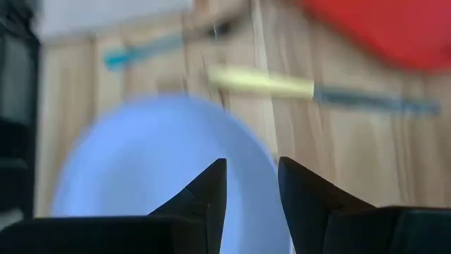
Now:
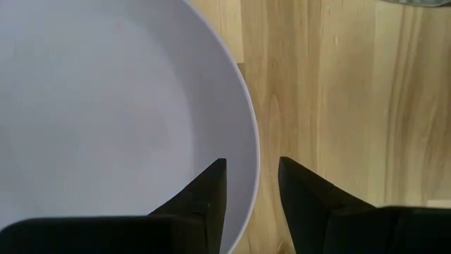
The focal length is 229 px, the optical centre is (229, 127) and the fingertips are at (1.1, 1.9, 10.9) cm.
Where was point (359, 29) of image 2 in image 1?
[361, 133]
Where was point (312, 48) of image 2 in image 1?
[327, 146]
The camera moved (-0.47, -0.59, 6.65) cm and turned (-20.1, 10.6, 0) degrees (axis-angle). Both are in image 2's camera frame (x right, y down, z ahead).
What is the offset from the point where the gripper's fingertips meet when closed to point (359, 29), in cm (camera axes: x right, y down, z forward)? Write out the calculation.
Same point in image 1: (361, 133)
Lens distortion: small
Without the rotation = (361, 133) rotated by (20.1, -10.6, 0) degrees = (314, 53)
Shift in x = 314 - 359 = -45 px
Pixels from centre = 314 - 229 = 85 px
Depth = (focal length * move right - pixels from centre * move ahead) / shift = (229 * (-0.47) - 85 * 6.65) / (-45) = (-107.63 - 565.25) / (-45) = -672.88 / (-45) = 15.0 cm
Right of the camera = (x - centre x) * depth / focal length = (359 - 229) * 15.0 / 229 = 8.5 cm
Down from the camera = (y - centre y) * depth / focal length = (29 - 127) * 15.0 / 229 = -6.4 cm
From the fingertips = (right, down, depth) - fingertips = (8.5, -6.4, 15.0) - (1.1, 1.9, 10.9) = (7.4, -8.3, 4.1) cm
Would closing now pinch that exact spot? no
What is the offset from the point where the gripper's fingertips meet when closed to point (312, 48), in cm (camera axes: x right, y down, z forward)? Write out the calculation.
Same point in image 1: (327, 146)
Lens distortion: small
Without the rotation = (327, 146) rotated by (20.1, -10.6, 0) degrees = (282, 65)
Shift in x = 282 - 312 = -30 px
Pixels from centre = 282 - 229 = 53 px
Depth = (focal length * move right - pixels from centre * move ahead) / shift = (229 * (-0.47) - 53 * 6.65) / (-30) = (-107.63 - 352.45) / (-30) = -460.08 / (-30) = 15.3 cm
Right of the camera = (x - centre x) * depth / focal length = (312 - 229) * 15.3 / 229 = 5.5 cm
Down from the camera = (y - centre y) * depth / focal length = (48 - 127) * 15.3 / 229 = -5.3 cm
From the fingertips = (right, down, depth) - fingertips = (5.5, -5.3, 15.3) - (1.1, 1.9, 10.9) = (4.4, -7.2, 4.4) cm
Would closing now pinch that exact spot? no
